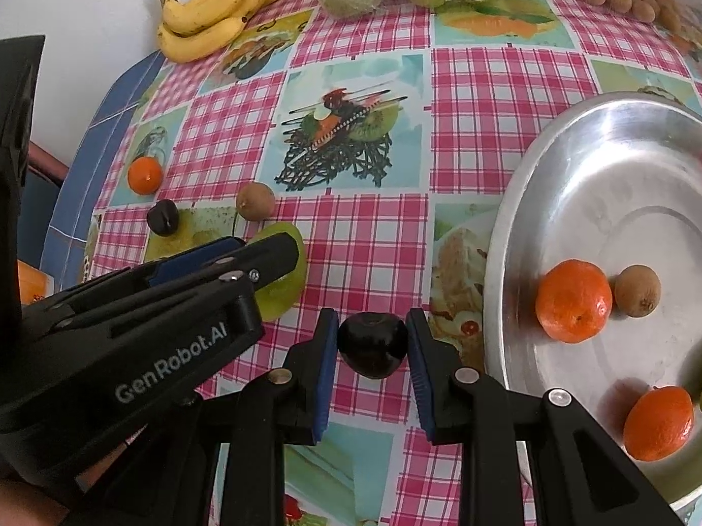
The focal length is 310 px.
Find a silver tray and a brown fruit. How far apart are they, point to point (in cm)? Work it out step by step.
Silver tray: pixel (628, 178), depth ≈ 13.7 cm
Brown fruit: pixel (255, 199), depth ≈ 18.4 cm
Gap across the image ≈ 22.7 cm
Depth gap = 18.4 - 13.7 = 4.7 cm
Straight-line distance = √(gap across the image² + depth gap²) = √(22.7² + 4.7²) = 23.2 cm
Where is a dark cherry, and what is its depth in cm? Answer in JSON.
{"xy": [371, 341], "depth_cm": 11.4}
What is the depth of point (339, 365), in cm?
15.9
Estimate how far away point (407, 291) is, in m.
0.162
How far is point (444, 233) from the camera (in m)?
0.165
